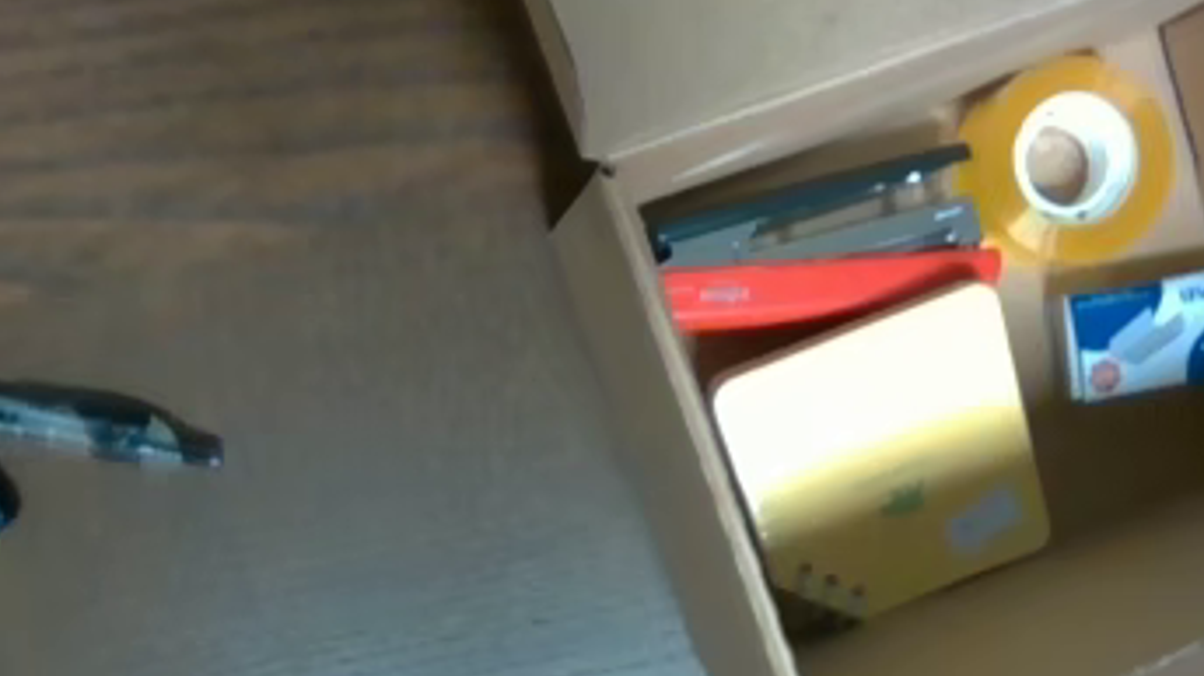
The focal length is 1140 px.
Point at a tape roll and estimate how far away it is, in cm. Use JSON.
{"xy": [1072, 145], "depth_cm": 31.3}
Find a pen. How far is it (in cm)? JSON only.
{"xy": [92, 422], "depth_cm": 30.0}
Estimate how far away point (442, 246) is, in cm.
31.2
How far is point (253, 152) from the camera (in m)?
0.305
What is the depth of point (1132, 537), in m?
0.310
